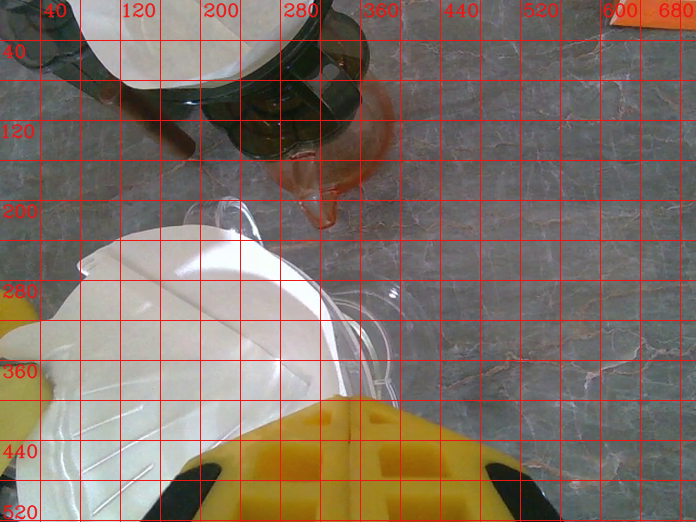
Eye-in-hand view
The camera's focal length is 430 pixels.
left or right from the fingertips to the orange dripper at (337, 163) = left
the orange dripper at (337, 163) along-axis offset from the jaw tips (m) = 0.233
